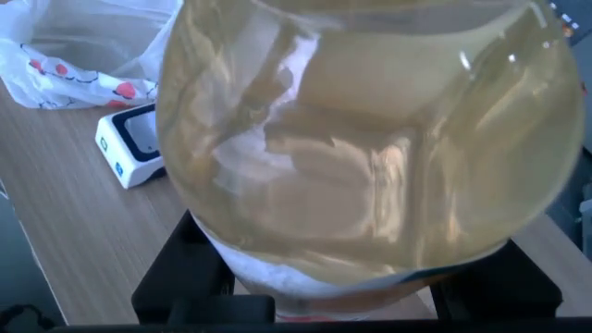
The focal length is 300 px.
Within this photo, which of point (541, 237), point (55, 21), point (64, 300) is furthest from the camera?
point (55, 21)

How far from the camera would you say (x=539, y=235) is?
401 mm

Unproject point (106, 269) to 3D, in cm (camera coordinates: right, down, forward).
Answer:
(-23.1, 12.8, 36.3)

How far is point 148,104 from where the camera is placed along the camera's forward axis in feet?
1.54

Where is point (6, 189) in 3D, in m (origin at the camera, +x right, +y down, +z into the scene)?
(-0.348, 0.030, 0.357)

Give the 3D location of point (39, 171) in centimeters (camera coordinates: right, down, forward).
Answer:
(-33.1, 1.0, 38.4)

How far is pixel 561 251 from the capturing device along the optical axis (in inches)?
16.19

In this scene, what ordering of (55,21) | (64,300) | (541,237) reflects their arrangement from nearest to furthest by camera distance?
(64,300), (541,237), (55,21)

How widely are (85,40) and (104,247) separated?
369mm

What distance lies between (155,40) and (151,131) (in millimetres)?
243

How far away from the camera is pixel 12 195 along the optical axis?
0.36 m

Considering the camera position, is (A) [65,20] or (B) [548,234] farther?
(A) [65,20]

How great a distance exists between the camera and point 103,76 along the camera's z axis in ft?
1.44

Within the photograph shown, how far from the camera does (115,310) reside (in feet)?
1.13

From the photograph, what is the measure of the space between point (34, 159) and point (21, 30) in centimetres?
18.6

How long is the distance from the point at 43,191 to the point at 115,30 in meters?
0.33

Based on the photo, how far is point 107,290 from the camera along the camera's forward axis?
352 millimetres

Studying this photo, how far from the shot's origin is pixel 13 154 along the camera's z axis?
0.38m

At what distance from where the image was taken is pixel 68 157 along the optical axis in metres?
0.41

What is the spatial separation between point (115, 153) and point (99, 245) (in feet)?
0.40

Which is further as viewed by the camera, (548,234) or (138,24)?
(138,24)

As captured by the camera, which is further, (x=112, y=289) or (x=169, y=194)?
(x=169, y=194)

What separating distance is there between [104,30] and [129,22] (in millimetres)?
47
